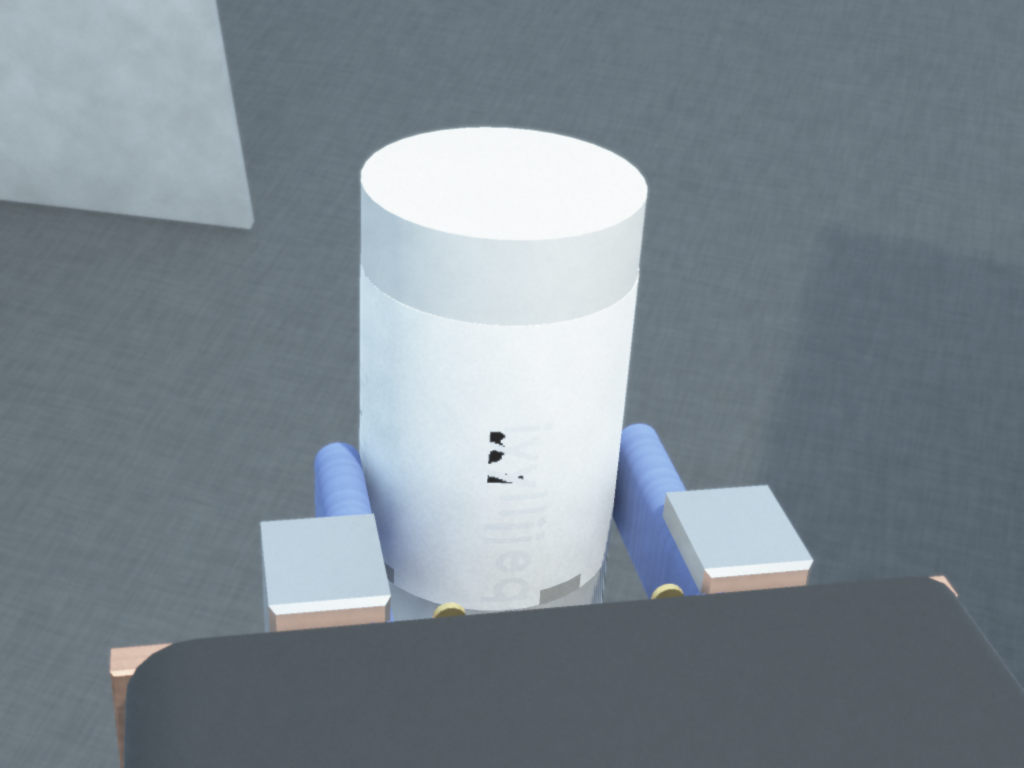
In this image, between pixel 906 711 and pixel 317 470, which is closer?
pixel 906 711

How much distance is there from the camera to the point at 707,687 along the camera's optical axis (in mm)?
204

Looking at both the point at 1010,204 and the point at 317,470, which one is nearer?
the point at 317,470

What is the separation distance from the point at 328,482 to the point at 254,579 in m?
1.090

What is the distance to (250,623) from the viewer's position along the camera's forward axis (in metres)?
1.287

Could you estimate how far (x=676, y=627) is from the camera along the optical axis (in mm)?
215

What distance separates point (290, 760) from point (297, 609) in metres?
0.037

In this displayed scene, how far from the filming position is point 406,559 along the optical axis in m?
0.264

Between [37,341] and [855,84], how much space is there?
1.014 m

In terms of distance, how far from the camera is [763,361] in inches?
59.07

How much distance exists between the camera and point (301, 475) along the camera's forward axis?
1402 millimetres

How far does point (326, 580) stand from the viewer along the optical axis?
227 mm

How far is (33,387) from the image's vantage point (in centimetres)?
148.4

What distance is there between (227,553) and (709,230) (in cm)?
64.9

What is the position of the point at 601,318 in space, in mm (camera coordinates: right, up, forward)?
(15, 11, 242)

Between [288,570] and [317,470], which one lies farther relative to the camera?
[317,470]

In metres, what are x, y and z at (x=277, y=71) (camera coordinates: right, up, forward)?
(-0.294, 0.391, 1.857)
